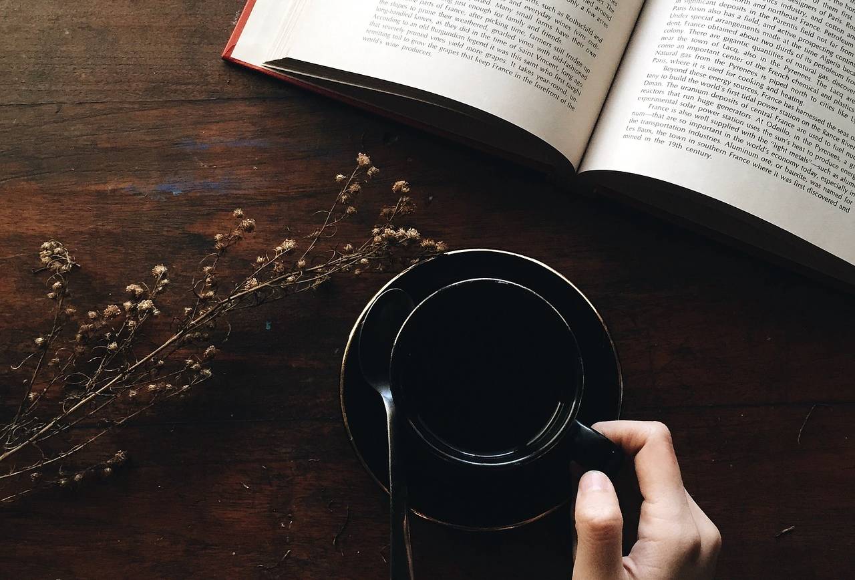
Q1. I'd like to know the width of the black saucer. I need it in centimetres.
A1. Around 14.5 cm

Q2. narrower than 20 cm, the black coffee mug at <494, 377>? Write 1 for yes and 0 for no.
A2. 1

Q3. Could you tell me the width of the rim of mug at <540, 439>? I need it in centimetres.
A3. Around 9.2 cm

